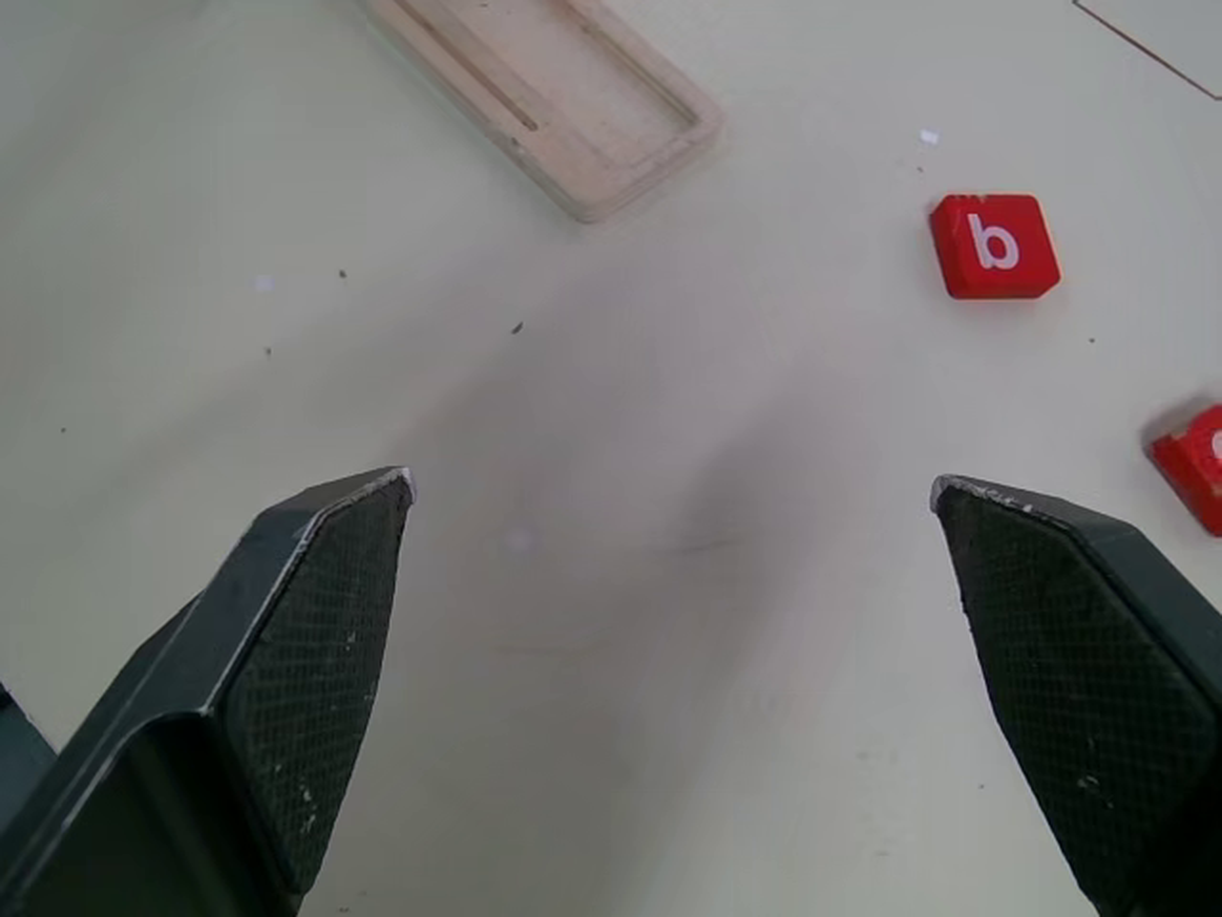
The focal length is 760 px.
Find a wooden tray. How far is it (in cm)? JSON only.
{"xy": [554, 77], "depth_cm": 23.2}
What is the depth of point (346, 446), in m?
0.18
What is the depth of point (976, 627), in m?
0.09
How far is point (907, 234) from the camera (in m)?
0.22
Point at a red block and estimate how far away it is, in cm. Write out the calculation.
Position in the image: (995, 243)
Edges: (937, 249), (1050, 243)
Size in the image = sqrt((1050 - 937)^2 + (249 - 243)^2) = 113 px
Real size ≈ 3.2 cm
Depth = focal length * real size / size in the image = 760 * 3.2 / 113 = 21.5 cm
